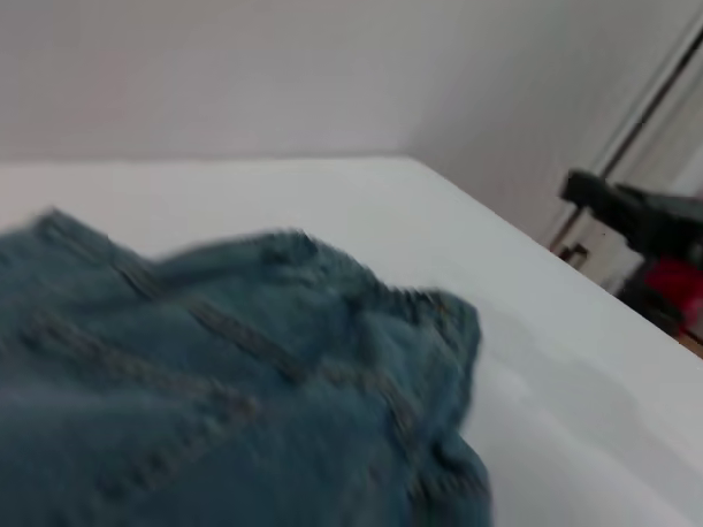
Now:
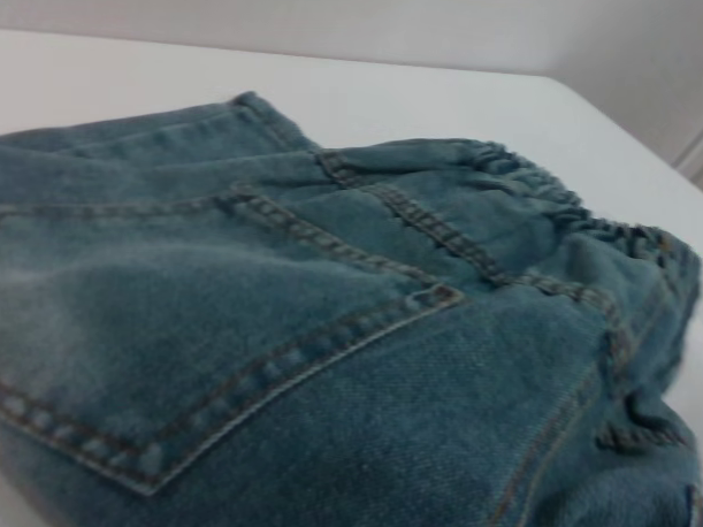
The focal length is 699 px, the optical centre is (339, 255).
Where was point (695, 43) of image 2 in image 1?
[532, 111]
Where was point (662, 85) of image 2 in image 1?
[508, 151]
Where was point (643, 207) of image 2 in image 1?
[472, 266]
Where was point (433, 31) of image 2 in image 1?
[266, 120]
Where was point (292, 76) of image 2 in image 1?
[119, 172]
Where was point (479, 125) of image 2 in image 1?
[314, 203]
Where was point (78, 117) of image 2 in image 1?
out of view
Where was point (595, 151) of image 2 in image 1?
[431, 218]
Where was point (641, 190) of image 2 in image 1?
[472, 250]
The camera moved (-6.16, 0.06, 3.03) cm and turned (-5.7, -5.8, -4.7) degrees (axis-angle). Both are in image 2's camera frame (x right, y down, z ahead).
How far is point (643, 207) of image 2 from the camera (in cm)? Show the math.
In image 1: (472, 266)
Lens distortion: small
Without the rotation = (472, 266) rotated by (5.7, 5.8, 4.7) degrees = (549, 210)
Parallax in x = 549 - 643 = -94 px
Pixels from centre = 549 - 339 = 210 px
Depth = (focal length * move right - pixels from centre * move ahead) / parallax = (699 * (-6.16) - 210 * 3.03) / (-94) = (-4305.84 - 636.3) / (-94) = -4942.14 / (-94) = 52.6 cm
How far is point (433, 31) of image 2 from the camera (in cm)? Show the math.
In image 1: (266, 120)
Lens distortion: small
Without the rotation = (266, 120) rotated by (5.7, 5.8, 4.7) degrees = (350, 44)
Parallax in x = 350 - 433 = -83 px
Pixels from centre = 350 - 339 = 11 px
Depth = (focal length * move right - pixels from centre * move ahead) / parallax = (699 * (-6.16) - 11 * 3.03) / (-83) = (-4305.84 - 33.33) / (-83) = -4339.17 / (-83) = 52.3 cm
